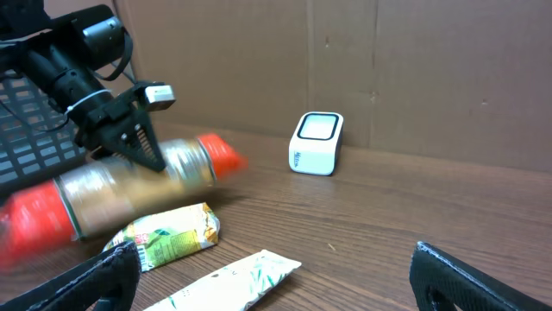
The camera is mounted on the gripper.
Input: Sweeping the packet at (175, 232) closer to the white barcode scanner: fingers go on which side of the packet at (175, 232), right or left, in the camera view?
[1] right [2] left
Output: 2
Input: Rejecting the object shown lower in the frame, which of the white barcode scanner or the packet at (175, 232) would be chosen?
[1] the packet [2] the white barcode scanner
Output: 2
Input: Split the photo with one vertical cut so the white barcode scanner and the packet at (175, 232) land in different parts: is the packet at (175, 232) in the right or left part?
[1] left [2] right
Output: 1
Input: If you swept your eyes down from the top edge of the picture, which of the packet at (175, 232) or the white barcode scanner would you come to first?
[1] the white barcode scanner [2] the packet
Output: 1
